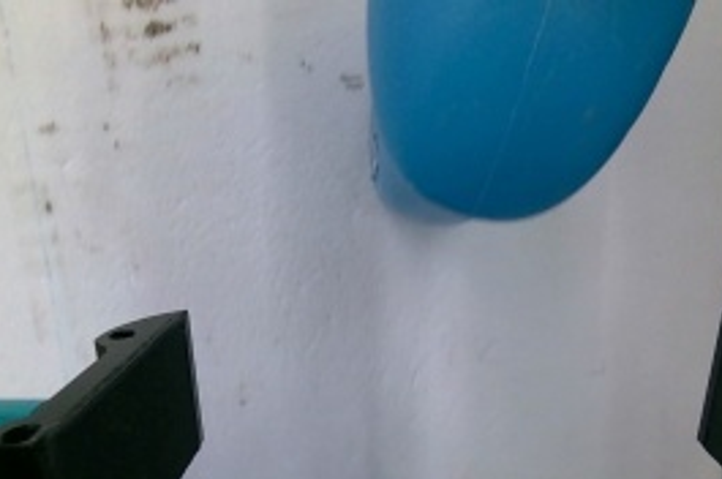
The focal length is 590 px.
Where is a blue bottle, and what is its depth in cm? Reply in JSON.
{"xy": [510, 80], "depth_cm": 8.7}
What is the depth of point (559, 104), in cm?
8.9
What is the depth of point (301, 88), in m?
0.243
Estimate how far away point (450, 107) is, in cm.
9.2
